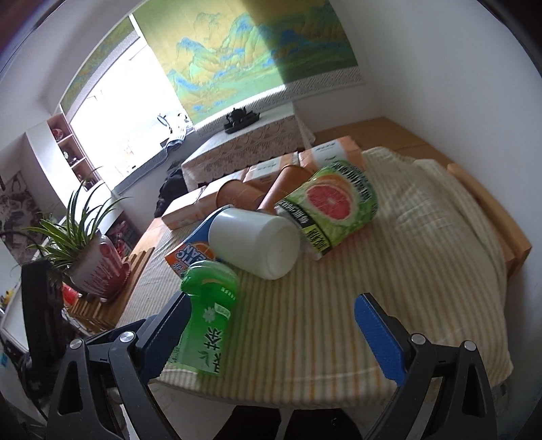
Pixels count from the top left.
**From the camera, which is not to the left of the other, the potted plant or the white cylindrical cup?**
The white cylindrical cup

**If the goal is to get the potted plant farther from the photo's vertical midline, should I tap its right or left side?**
Right

